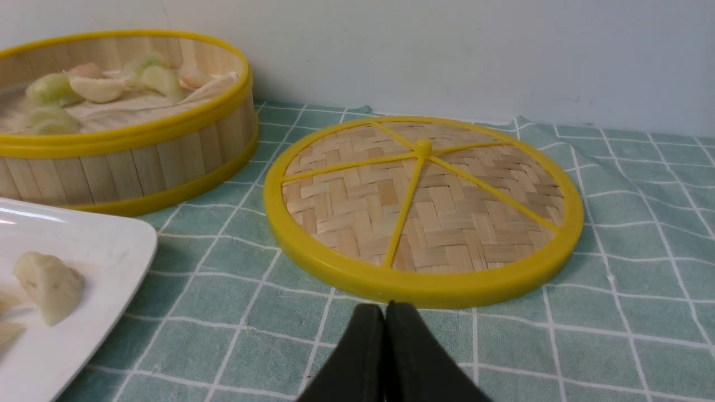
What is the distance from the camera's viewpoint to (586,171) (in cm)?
45.9

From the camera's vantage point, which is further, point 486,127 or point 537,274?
point 486,127

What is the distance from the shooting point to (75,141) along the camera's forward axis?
36.1cm

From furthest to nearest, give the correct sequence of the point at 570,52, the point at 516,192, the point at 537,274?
1. the point at 570,52
2. the point at 516,192
3. the point at 537,274

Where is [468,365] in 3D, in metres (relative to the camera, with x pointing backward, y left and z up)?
(-0.293, -0.058, -0.090)

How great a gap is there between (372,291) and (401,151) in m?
0.147

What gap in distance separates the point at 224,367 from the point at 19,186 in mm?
226

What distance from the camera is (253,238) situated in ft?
1.253

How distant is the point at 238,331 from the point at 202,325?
23 millimetres

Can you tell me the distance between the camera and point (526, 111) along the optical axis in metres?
0.550

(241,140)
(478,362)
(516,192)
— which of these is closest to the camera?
(478,362)

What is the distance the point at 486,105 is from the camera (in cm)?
55.4

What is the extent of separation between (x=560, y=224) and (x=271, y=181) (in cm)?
23.0

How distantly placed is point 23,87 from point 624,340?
0.575 m

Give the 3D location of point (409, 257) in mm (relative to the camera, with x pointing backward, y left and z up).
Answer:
(-340, -28, -32)

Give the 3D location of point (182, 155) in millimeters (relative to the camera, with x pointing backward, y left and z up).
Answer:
(-403, 147, 43)

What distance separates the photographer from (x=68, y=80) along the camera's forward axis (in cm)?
49.5

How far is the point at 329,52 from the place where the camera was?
54.6cm

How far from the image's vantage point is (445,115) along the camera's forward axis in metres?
0.568

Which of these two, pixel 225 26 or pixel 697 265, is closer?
pixel 697 265

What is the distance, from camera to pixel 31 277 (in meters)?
0.312

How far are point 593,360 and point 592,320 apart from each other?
0.106 feet

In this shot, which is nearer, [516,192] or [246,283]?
[246,283]
